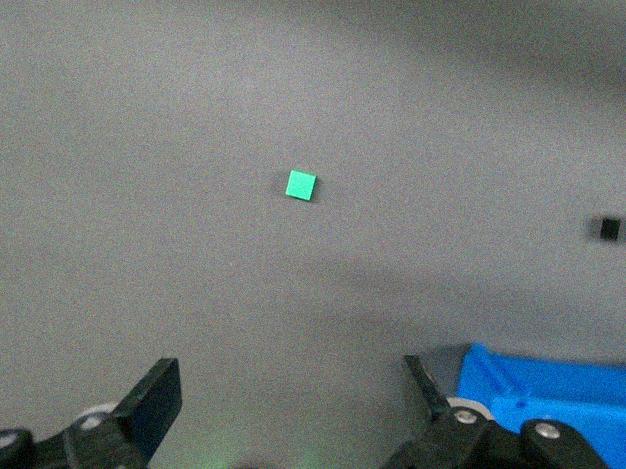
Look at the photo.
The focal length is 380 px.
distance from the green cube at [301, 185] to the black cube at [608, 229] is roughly four hundred sixty-one millimetres
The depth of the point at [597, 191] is five hundred fifty-five millimetres.
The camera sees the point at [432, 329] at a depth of six hundred ten millimetres.
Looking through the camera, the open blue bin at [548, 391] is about five hundred eight millimetres away.
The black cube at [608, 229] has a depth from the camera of five hundred fifty-nine millimetres.
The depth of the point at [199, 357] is six hundred thirty-four millimetres.
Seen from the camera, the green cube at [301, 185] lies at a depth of five hundred thirty-six millimetres.
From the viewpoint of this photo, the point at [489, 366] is five hundred thirty-seven millimetres away.
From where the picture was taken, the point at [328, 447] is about six hundred sixty-three millimetres away.
